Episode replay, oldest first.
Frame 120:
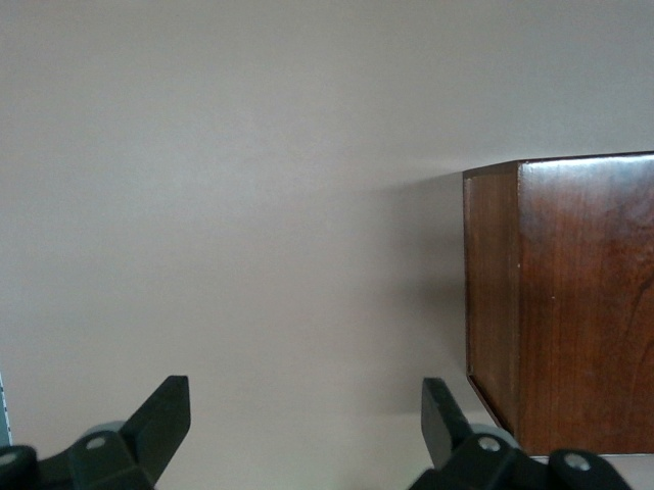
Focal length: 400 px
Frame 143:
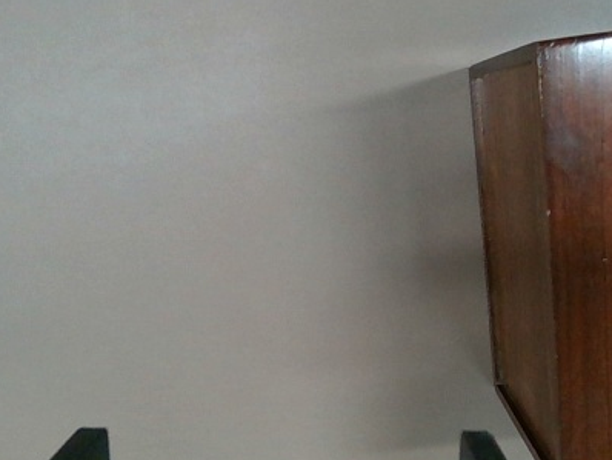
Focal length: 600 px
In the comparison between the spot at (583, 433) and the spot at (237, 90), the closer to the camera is the spot at (583, 433).
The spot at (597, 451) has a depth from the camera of 43 centimetres.
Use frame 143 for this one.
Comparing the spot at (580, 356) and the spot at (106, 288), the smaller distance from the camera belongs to the spot at (580, 356).
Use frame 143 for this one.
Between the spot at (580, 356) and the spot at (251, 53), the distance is 41 centimetres.
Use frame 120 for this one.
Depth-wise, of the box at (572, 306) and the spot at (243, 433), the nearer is the box at (572, 306).
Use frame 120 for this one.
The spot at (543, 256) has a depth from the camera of 43 centimetres.
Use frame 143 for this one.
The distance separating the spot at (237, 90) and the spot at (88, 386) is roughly 37 centimetres.
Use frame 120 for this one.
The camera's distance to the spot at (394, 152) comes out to 62 centimetres.
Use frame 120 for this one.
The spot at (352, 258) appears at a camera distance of 65 centimetres.
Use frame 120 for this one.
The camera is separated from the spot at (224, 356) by 68 centimetres.
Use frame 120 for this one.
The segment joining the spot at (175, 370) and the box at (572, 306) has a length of 62 centimetres.
